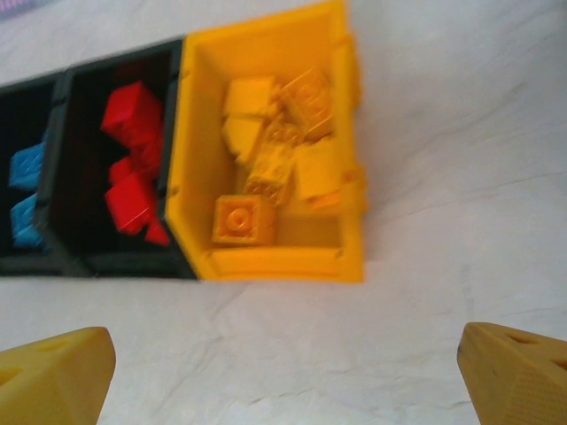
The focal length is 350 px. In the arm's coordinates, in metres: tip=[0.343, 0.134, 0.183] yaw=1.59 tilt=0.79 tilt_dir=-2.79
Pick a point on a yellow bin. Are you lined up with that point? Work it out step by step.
Yellow bin: at (266, 261)
Where the gripper would land, going straight down: (359, 323)
Error right in the picture: about -0.054 m
Error up in the picture: about 0.042 m
Picture right, in the arm's axes = (cos(yaw), sin(yaw)) = (cos(1.59), sin(1.59)) = (-0.019, 1.000)
Picture up, in the arm's axes = (-sin(yaw), cos(yaw)) = (-1.000, -0.019)
Move = error right * picture right + error up * picture up = -0.054 * (-0.019, 1.000) + 0.042 * (-1.000, -0.019) = (-0.041, -0.055) m
New position = tip + move = (0.343, 0.134) + (-0.041, -0.055) = (0.302, 0.079) m
Distance to move = sqrt((-0.041)^2 + (-0.055)^2) = 0.069 m
Lined up (within 0.02 m)? 0.069 >= 0.02, so no
